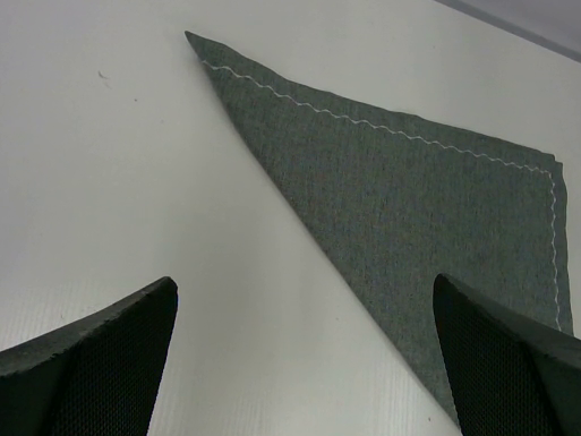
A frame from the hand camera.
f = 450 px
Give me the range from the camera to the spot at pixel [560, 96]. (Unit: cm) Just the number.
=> 60.2
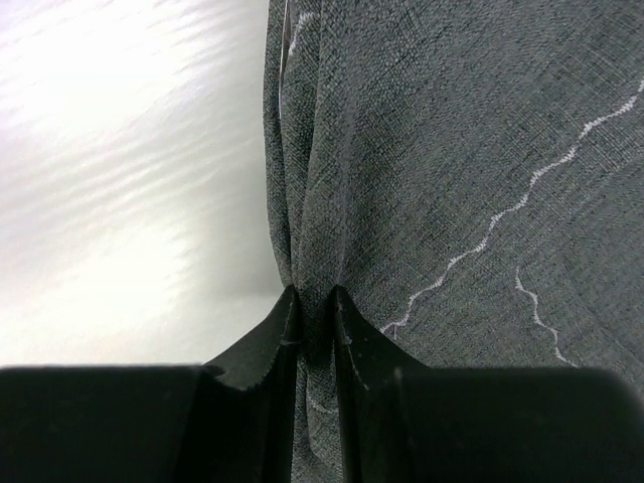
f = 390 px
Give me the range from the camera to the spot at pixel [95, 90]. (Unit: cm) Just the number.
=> 12.0
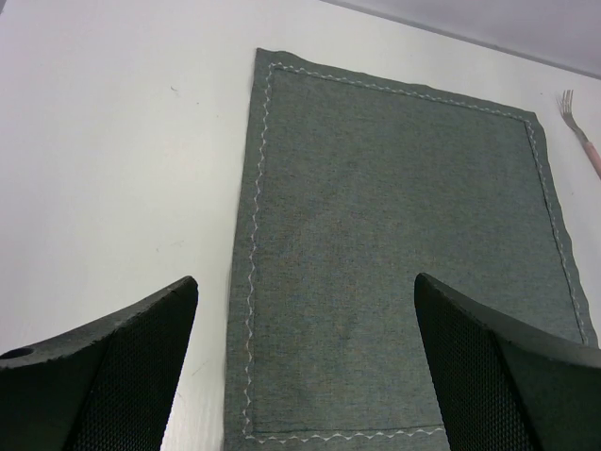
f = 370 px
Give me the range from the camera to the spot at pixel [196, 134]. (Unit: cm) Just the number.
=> 44.1
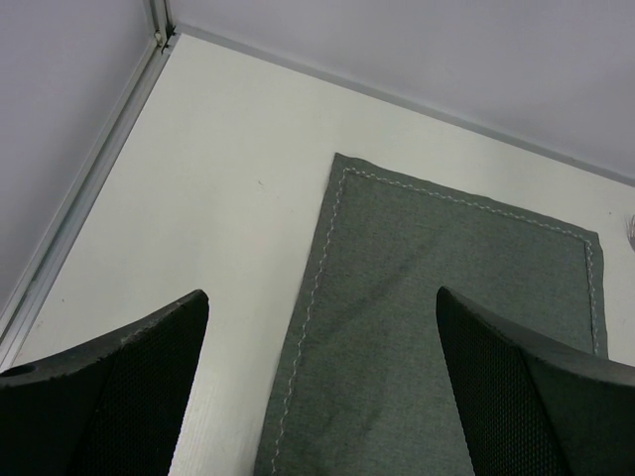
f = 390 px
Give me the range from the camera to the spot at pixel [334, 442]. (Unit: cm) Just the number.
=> 46.9
